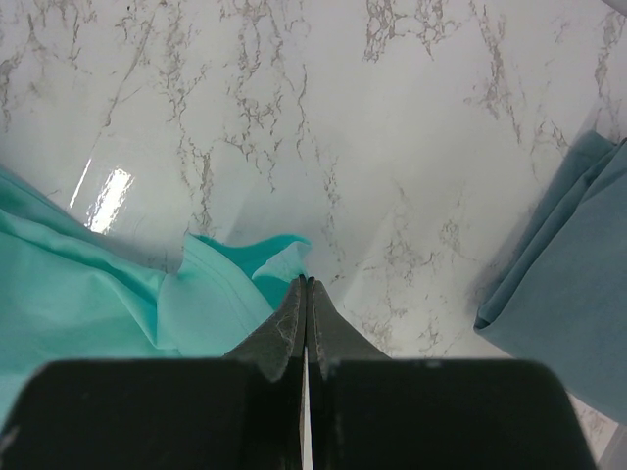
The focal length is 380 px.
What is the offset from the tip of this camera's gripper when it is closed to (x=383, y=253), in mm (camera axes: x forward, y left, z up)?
(161, -60, 7)

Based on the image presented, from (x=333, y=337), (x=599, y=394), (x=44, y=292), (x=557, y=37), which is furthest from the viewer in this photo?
(x=557, y=37)

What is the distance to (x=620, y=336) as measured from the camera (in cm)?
26.8

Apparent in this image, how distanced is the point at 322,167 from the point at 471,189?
125mm

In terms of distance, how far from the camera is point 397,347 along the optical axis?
32.1cm

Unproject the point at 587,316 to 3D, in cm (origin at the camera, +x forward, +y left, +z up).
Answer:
(27.2, -19.8, -5.8)

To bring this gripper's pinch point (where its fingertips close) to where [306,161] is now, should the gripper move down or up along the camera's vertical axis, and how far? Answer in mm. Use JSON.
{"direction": "up", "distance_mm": 78}

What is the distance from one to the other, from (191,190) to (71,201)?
3.38 inches

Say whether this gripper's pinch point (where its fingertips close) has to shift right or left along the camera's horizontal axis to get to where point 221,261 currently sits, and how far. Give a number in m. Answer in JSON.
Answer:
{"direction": "left", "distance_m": 0.060}

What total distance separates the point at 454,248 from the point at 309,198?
128mm

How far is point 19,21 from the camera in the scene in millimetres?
259

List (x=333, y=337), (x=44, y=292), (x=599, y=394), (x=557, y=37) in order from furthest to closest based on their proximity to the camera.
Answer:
(x=557, y=37)
(x=599, y=394)
(x=44, y=292)
(x=333, y=337)

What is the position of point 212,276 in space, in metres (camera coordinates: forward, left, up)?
(0.269, 0.070, -0.029)

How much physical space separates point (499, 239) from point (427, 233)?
0.211 feet

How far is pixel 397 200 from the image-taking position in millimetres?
307

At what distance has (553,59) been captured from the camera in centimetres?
31.1

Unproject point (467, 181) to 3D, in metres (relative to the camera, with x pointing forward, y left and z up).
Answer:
(0.313, -0.128, 0.045)

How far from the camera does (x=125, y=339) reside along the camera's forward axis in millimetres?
262

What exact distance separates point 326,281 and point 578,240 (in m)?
0.189

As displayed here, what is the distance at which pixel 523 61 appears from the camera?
308 millimetres

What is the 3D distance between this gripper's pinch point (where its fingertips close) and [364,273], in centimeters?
16.8

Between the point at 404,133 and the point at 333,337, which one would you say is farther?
the point at 404,133

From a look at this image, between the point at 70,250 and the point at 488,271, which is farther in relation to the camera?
the point at 488,271

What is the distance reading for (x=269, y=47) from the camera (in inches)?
11.10

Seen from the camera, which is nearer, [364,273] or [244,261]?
[244,261]

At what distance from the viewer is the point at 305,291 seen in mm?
130

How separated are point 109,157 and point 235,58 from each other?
0.117 m
